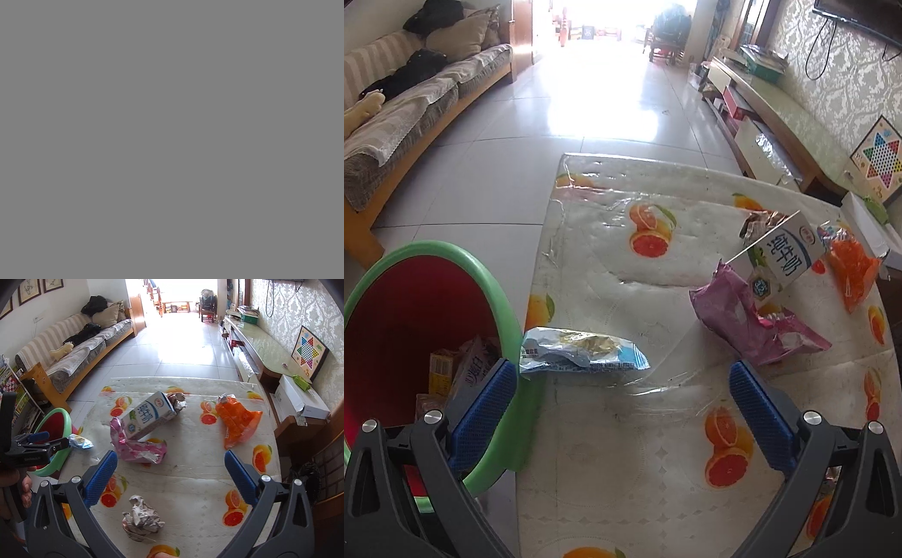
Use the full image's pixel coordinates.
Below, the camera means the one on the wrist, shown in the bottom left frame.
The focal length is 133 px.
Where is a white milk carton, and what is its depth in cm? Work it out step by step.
Location: (148, 414)
Opposite edges: (139, 404), (154, 429)
Size in pixels = √((154 - 139)² + (429 - 404)²) = 29 px
Actual size ≈ 5.9 cm
Distance = focal length · actual size / size in pixels = 133 · 5.9 / 29 = 27.1 cm
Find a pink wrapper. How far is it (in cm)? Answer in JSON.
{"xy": [139, 448], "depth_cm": 24.9}
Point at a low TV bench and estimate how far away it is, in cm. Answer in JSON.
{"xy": [258, 341], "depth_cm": 75.6}
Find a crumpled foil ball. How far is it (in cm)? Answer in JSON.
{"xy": [142, 517], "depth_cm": 13.6}
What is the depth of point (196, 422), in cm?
30.8
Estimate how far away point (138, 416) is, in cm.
26.1
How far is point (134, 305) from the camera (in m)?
1.789
